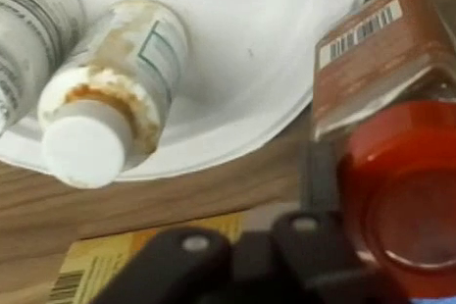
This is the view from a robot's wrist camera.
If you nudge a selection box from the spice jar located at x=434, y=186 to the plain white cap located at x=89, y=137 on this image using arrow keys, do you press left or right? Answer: Left
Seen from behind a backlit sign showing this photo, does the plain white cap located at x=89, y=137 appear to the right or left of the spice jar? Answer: Right
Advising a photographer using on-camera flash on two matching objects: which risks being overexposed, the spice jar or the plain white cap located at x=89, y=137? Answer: The spice jar
